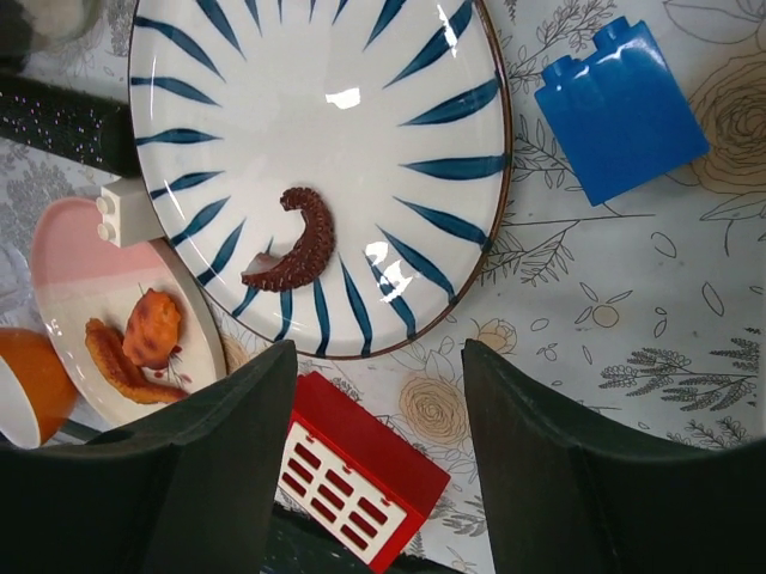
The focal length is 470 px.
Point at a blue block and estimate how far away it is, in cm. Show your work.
Location: (615, 108)
Opposite edges: (589, 57), (652, 178)
Size in the image = √((652 − 589)² + (178 − 57)²) = 136 px
True size ≈ 3.8 cm
Distance = focal length × true size / size in the image = 470 × 3.8 / 136 = 13.1 cm
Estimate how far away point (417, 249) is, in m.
0.20
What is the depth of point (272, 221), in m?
0.24
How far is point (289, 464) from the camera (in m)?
0.26
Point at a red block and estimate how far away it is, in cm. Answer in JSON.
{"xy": [357, 477], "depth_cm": 23.4}
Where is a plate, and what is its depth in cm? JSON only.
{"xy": [374, 104], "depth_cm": 19.0}
